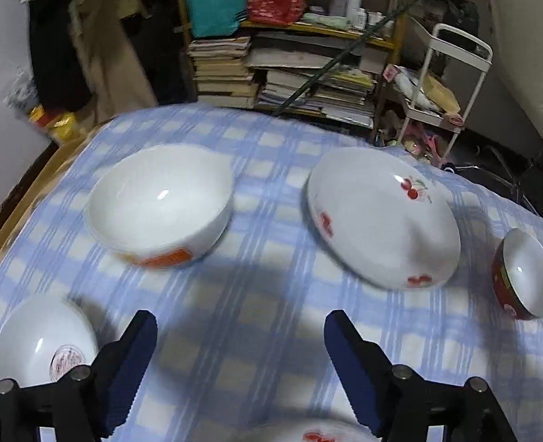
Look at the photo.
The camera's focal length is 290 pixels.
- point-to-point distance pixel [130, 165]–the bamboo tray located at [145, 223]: can't see any bamboo tray
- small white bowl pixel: [42, 351]
